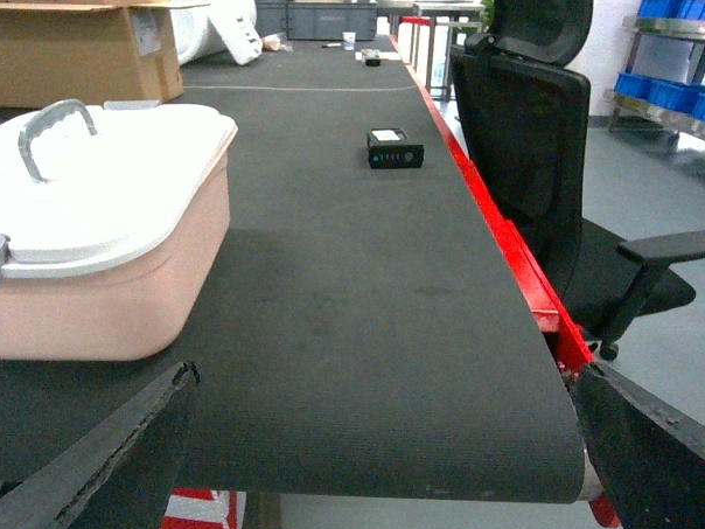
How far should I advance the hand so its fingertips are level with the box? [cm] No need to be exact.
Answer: 22 centimeters
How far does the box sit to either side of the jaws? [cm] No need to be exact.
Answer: 21 centimeters to the left
